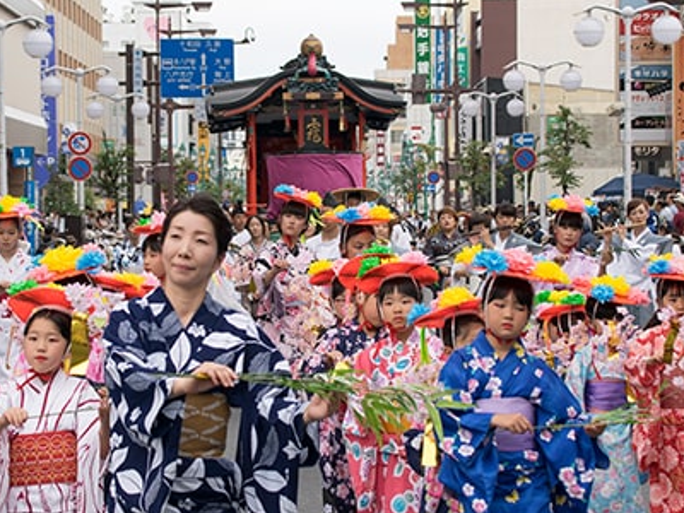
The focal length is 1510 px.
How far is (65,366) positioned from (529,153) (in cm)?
2886

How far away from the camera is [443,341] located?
290 inches

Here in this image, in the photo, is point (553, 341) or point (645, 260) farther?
point (645, 260)

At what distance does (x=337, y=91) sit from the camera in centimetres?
2217

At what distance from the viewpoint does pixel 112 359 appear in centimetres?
483

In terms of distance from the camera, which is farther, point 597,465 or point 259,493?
point 597,465

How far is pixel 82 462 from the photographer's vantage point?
19.6ft

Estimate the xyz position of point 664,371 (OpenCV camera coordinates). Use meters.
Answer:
(1.71, 0.61, 8.08)

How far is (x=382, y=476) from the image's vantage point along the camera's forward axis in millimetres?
7350

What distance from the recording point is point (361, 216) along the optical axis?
10.3 meters

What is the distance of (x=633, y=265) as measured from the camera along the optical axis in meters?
12.5

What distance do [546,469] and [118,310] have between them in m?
2.03

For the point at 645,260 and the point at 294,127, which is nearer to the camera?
the point at 645,260

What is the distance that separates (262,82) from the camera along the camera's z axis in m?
22.4

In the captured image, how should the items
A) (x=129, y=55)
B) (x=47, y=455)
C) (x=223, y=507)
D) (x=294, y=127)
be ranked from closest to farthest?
(x=223, y=507) → (x=47, y=455) → (x=294, y=127) → (x=129, y=55)

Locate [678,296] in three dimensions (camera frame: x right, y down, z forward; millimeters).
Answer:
(1783, 213, 8075)

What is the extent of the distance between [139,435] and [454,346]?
2782 mm

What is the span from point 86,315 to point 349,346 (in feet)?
5.53

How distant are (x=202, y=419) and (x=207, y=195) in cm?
84

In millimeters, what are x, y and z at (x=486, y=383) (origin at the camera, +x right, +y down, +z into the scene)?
(578, 510, 6080)

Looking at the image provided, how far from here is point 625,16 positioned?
2979cm

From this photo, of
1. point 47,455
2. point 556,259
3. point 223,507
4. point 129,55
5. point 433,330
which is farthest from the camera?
point 129,55

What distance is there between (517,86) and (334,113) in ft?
64.8
